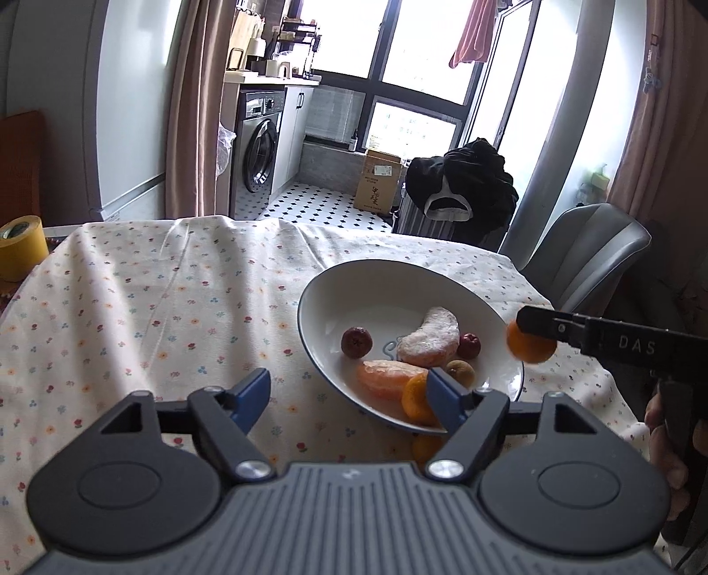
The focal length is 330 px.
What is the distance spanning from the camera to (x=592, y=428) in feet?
0.212

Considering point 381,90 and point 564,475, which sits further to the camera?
point 381,90

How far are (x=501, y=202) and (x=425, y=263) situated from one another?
0.851m

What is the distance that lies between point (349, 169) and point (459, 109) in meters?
1.075

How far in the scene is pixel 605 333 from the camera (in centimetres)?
12.8

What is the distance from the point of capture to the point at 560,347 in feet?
1.200

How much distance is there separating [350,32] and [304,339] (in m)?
2.880

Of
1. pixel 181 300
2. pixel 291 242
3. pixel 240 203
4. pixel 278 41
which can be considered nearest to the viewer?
pixel 181 300

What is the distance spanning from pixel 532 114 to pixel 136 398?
6.175ft

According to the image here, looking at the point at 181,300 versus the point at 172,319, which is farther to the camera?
the point at 181,300

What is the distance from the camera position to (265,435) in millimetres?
205

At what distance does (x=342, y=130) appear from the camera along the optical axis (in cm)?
259.4

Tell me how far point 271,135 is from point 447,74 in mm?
1578

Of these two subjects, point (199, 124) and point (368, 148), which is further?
point (368, 148)

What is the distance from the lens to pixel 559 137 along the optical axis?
97.4 cm

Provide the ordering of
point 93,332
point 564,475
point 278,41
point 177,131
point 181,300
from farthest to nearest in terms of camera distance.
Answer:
point 278,41, point 177,131, point 181,300, point 93,332, point 564,475

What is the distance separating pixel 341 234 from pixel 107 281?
0.314m

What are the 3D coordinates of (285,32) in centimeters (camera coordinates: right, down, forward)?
(-52.0, -214.4, 200.2)

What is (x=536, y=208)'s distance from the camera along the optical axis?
114.9cm

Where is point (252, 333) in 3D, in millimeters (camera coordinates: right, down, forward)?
(-82, 32, 268)

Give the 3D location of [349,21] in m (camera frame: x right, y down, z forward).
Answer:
(0.006, -2.276, 2.020)

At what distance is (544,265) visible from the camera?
114.5 centimetres

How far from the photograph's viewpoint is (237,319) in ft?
0.922
